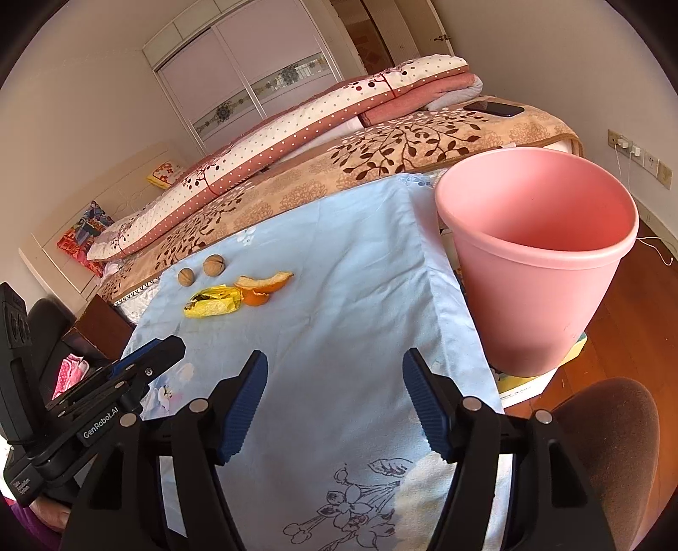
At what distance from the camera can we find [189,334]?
309 millimetres

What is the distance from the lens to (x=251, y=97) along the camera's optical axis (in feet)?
6.72

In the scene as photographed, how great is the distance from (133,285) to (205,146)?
2.52 m

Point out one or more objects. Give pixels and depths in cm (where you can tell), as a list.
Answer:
- cable (628, 179)
- pink bin (538, 254): 13.3 cm
- brown stool (610, 445)

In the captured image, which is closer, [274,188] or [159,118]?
[274,188]

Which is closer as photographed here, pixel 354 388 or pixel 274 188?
pixel 354 388

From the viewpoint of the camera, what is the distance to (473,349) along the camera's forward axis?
0.16 m

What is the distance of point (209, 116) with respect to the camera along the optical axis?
2177mm

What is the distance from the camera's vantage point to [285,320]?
252 millimetres

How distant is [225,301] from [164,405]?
14.9cm

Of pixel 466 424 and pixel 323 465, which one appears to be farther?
pixel 323 465

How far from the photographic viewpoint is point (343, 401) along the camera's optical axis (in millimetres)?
166

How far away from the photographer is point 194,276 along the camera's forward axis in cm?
43.2

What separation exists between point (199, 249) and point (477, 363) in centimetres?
63.4

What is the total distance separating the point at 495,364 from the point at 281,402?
28.1 centimetres

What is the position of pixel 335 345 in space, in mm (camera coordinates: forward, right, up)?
(204, -1, -46)

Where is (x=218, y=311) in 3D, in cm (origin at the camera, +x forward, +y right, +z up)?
(29.7, -14.5, -2.9)

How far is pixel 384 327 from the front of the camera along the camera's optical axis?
19.5 centimetres
